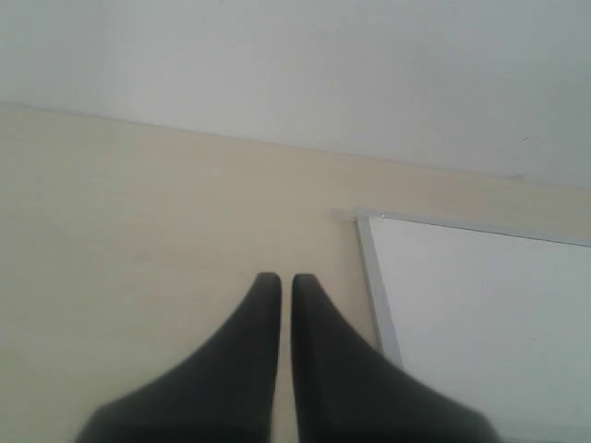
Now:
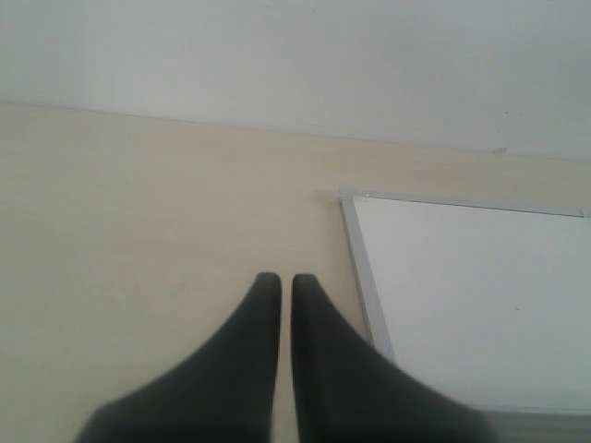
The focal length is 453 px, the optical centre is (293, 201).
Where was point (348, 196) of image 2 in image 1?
[364, 215]
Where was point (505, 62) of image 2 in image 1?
[525, 90]
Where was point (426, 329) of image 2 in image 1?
[438, 352]
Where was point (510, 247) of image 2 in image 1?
[525, 275]
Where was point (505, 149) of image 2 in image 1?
[522, 176]
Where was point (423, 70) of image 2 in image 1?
[442, 94]
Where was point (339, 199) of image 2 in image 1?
[354, 218]
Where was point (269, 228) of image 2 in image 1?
[284, 244]
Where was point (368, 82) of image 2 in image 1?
[387, 104]
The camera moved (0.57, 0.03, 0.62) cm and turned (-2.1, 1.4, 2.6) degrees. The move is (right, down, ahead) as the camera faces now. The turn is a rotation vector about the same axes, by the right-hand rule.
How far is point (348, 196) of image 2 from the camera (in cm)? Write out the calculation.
In image 1: (364, 215)
Lens distortion: small
With the camera's turn undone = (364, 215) rotated by (2.1, -1.4, -2.6) degrees = (353, 195)
Parallax in x = 353 - 348 = 5 px, too small to triangulate
Estimated depth ~ 54.7 cm
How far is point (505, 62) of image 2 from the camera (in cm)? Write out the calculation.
In image 1: (525, 90)
Lens distortion: small
With the camera's turn undone = (525, 90) rotated by (2.1, -1.4, -2.6) degrees = (508, 63)
Parallax in x = 508 - 505 = 3 px, too small to triangulate
Estimated depth ~ 62.2 cm
